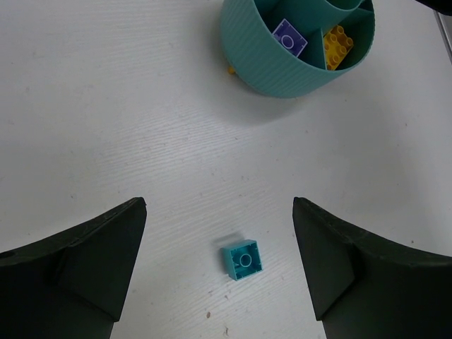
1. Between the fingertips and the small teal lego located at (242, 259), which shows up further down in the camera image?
the small teal lego located at (242, 259)
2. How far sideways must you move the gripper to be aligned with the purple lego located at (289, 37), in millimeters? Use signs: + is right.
64
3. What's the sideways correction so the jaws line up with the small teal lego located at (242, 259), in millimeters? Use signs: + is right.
21
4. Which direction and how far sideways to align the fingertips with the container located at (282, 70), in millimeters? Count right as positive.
58
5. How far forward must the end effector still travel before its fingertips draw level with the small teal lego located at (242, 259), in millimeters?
29
